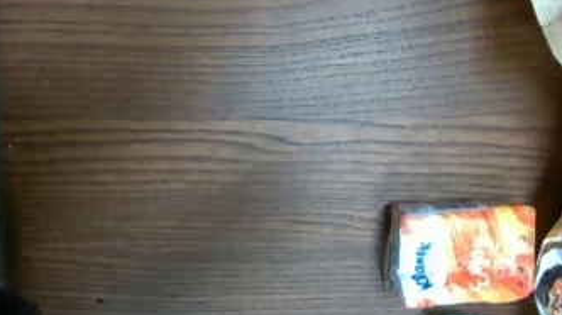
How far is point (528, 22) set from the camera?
0.309 meters

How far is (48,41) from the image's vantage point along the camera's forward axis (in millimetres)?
290

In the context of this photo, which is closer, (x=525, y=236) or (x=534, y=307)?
(x=525, y=236)

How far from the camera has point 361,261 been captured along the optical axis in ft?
1.033

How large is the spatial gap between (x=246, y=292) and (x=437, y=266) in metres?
0.105

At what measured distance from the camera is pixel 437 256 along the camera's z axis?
0.290 m

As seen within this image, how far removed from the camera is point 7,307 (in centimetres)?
9.2

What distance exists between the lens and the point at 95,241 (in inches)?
11.89

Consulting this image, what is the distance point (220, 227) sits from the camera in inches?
12.07

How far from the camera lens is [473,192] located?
0.316 metres

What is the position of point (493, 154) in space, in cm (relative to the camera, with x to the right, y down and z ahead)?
(12.3, -0.2, 31.5)

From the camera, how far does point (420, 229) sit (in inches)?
11.40

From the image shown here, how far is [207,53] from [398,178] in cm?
12.8

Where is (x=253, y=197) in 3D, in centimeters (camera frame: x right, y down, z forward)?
(-1.5, 2.2, 30.6)

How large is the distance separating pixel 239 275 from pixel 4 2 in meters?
0.192

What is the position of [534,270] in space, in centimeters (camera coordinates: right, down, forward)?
(13.8, 6.1, 29.9)

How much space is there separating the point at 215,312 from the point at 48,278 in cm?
9.2

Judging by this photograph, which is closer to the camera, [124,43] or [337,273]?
[124,43]

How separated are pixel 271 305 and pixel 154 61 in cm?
14.9

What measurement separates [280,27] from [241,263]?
0.132 metres
